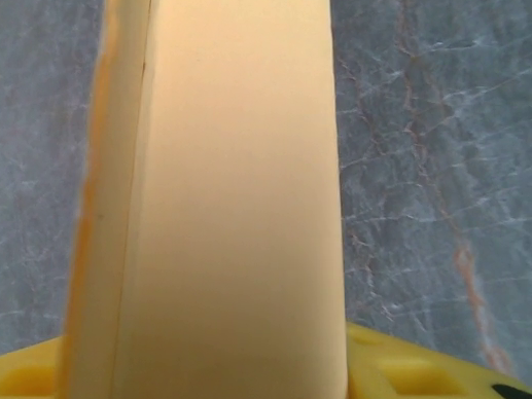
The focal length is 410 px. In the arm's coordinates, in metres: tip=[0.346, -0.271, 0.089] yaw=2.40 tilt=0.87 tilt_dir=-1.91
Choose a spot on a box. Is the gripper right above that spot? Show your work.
Box: pixel (232, 198)
Spot straight below the gripper: (306, 333)
Gap right in the image ≈ 0.021 m (as if seen from straight overhead; perspective puts the point's pixel left of the landing spot)
Gap up in the image ≈ 0.020 m
Image right, in the arm's axes = (cos(yaw), sin(yaw)) = (cos(2.40), sin(2.40)) = (-0.737, 0.675)
Image up, in the arm's axes = (-sin(yaw), cos(yaw)) = (-0.675, -0.737)
Move = gap right · image right + gap up · image up = 0.021 · (-0.737, 0.675) + 0.020 · (-0.675, -0.737) = (-0.029, -0.001) m
Target = tip + move = (0.346, -0.271) + (-0.029, -0.001) = (0.317, -0.272) m
Distance to move = √((-0.029)² + (-0.001)²) = 0.029 m
Lined up (within 0.02 m)? 0.029 ≥ 0.02, so no
